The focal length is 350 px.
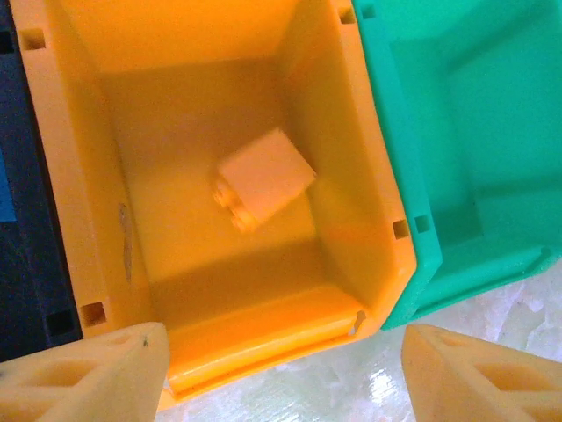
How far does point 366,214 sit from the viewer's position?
14.8 cm

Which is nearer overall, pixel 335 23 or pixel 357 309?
pixel 335 23

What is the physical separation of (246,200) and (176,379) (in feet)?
0.27

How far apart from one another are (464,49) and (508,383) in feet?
0.73

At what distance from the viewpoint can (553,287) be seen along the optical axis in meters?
0.26

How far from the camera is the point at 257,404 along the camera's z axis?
7.71 inches

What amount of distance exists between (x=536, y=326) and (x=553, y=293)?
0.03 metres

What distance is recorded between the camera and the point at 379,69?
0.456 ft

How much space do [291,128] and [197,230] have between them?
3.19 inches

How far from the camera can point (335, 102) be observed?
0.15 m

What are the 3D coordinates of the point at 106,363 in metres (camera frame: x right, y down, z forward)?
(-0.035, 0.030, 0.068)

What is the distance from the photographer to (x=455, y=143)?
239 mm

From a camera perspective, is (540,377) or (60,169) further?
(60,169)

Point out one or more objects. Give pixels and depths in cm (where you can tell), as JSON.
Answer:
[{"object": "orange bin", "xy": [219, 308], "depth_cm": 18.9}, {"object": "black bin", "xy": [22, 265]}, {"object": "green bin", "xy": [457, 132], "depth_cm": 24.0}]

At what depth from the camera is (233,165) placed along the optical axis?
166mm

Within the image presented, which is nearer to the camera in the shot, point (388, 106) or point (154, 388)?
point (154, 388)

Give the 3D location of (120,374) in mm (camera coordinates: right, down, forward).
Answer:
(-32, 33, 69)

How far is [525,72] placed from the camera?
0.19 m
